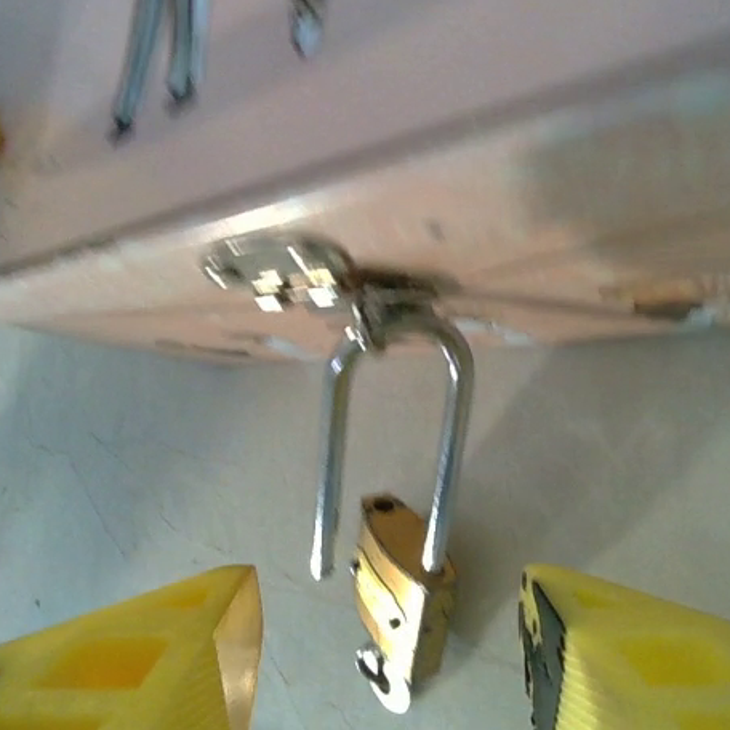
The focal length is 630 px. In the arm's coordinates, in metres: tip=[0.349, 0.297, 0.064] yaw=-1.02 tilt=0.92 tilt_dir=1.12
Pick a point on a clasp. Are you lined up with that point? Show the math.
Clasp: at (282, 271)
Spot straight below the gripper: (524, 579)
Gap right in the image ~ 0.003 m
Gap up in the image ~ 0.043 m
Image right, in the arm's axes = (cos(yaw), sin(yaw)) = (cos(-1.02), sin(-1.02)) = (0.523, -0.852)
Image up, in the arm's axes = (-sin(yaw), cos(yaw)) = (0.852, 0.523)
Move = gap right * image right + gap up * image up = 0.003 * (0.523, -0.852) + 0.043 * (0.852, 0.523) = (0.038, 0.020) m
Target = tip + move = (0.349, 0.297) + (0.038, 0.020) = (0.387, 0.317) m
Length of the move = sqrt(0.038**2 + 0.020**2) = 0.043 m
Lined up (within 0.02 m)? 0.043 >= 0.02, so no
